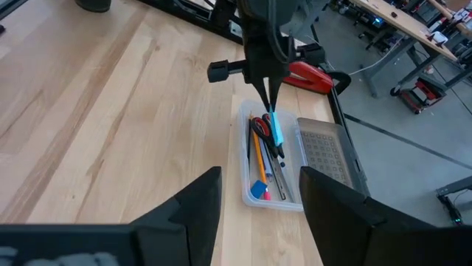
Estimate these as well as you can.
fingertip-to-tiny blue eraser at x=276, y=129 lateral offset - 6.5cm right
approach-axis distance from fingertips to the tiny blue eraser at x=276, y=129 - 34.3cm
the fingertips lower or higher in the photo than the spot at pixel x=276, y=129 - lower
